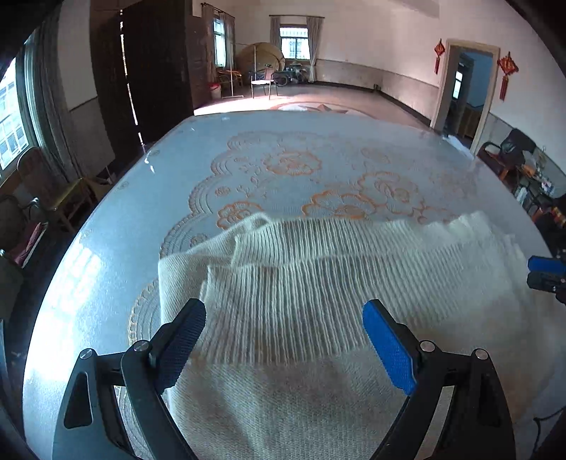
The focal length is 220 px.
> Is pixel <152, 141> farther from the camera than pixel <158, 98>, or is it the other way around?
Pixel <152, 141>.
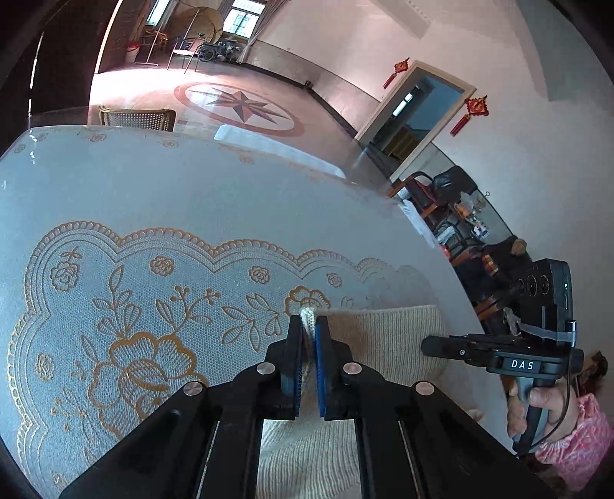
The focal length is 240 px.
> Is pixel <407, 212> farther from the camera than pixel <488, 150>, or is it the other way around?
Pixel <488, 150>.
